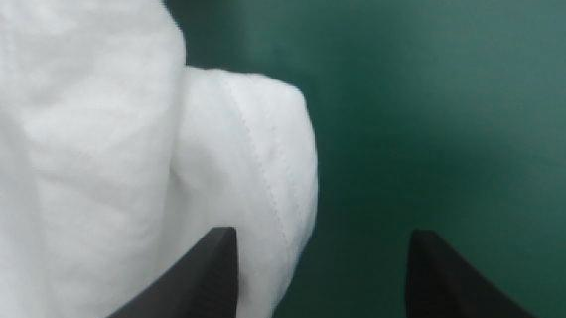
Which horizontal and vertical shift centers the end effector on the T-shirt seen at (x=247, y=167)? -> The move is 19 millimeters to the left and 23 millimeters up.
Is the T-shirt seen at (x=247, y=167) beyond where the jaws end up after a 19 millimeters advance along their pointing direction? (yes/no) -> No.
